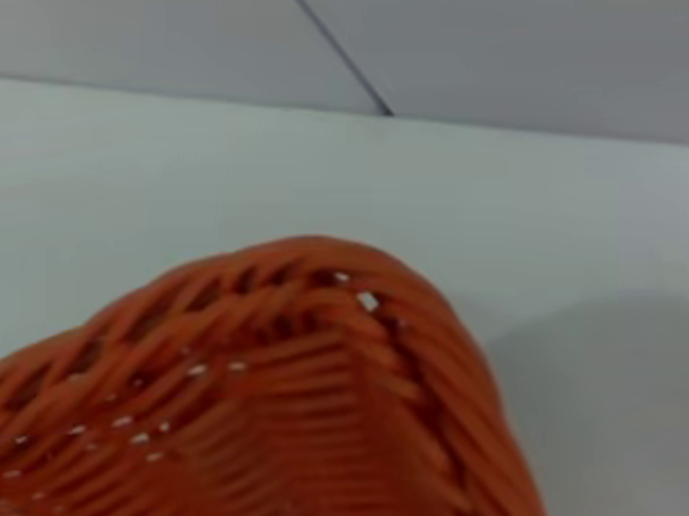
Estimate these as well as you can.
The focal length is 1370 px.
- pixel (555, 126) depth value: 33.6 centimetres
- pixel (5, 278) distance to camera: 41.0 centimetres
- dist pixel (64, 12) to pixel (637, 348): 18.6 centimetres
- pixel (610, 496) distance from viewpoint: 29.1 centimetres
